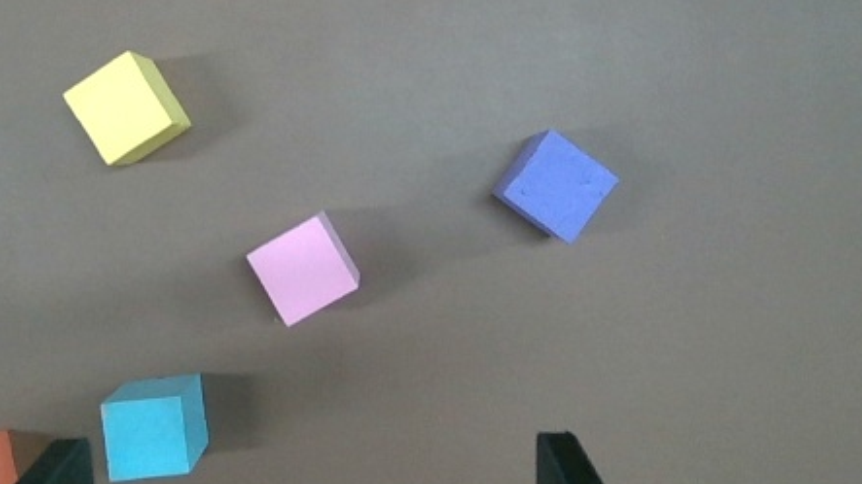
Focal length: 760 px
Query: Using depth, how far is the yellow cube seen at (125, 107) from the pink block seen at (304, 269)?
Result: 17.5 cm
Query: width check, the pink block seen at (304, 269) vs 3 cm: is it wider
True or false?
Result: true
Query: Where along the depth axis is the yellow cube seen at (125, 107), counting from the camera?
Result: 54.6 cm
